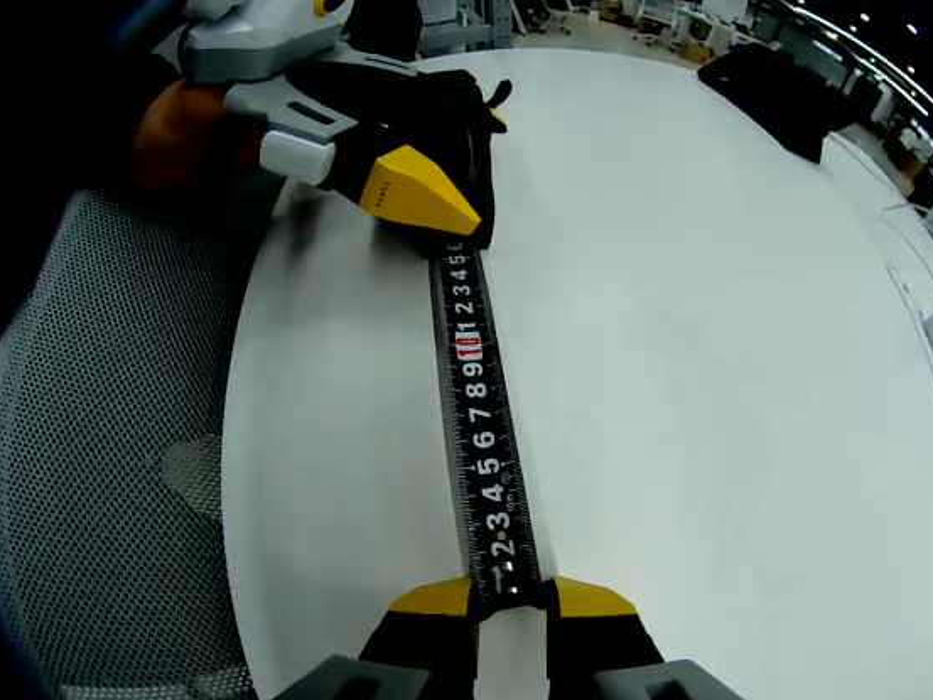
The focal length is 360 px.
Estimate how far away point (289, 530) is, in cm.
12.7
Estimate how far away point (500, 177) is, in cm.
19.0
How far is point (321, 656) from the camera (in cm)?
10.9
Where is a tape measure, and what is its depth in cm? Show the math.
Location: (481, 444)
Edge pixels: (445, 433), (511, 421)
Apparent size = √((511 − 445)² + (433 − 421)²) = 67 px
Real size ≈ 2.4 cm
Depth = focal length × real size ÷ apparent size = 360 × 2.4 ÷ 67 = 12.9 cm
